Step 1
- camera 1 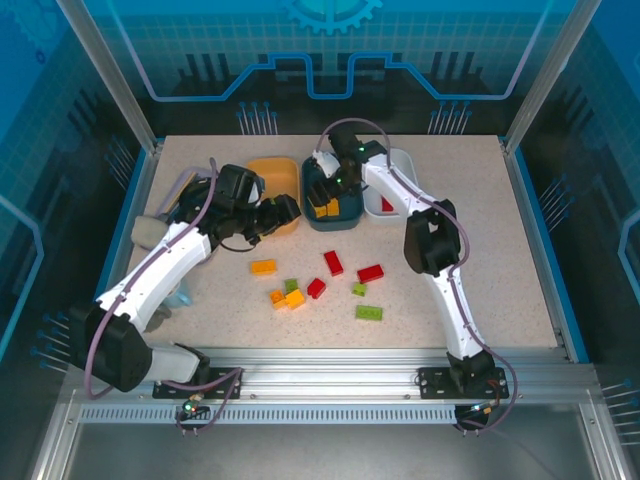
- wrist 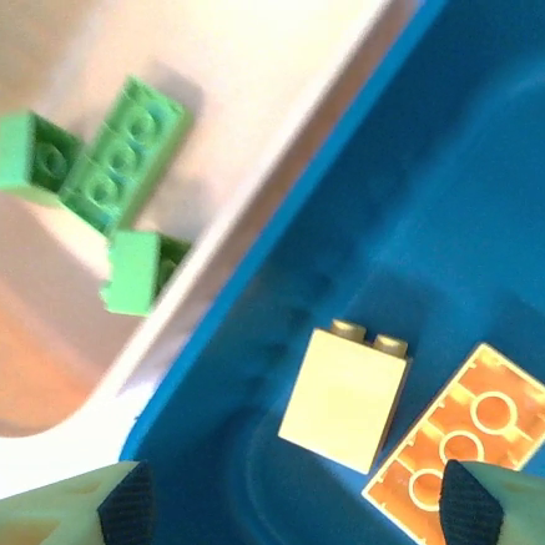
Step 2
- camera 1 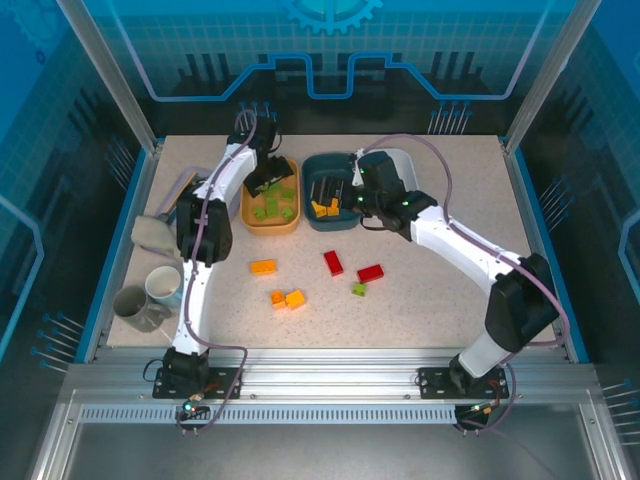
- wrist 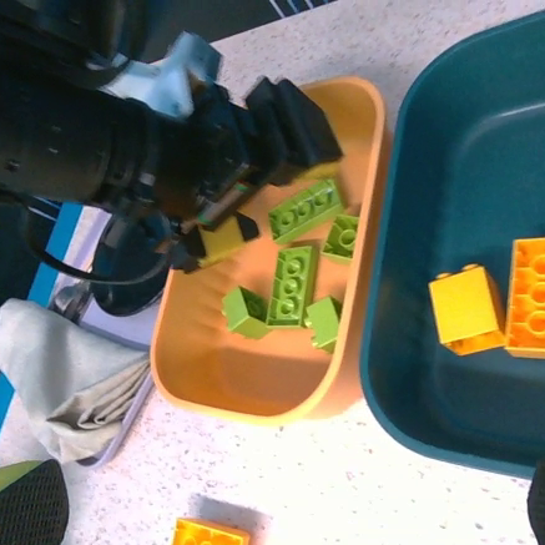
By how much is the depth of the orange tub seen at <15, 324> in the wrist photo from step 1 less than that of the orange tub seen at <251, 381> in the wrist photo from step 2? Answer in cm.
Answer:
15.5
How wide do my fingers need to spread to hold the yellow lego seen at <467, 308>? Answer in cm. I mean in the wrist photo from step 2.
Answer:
3.5
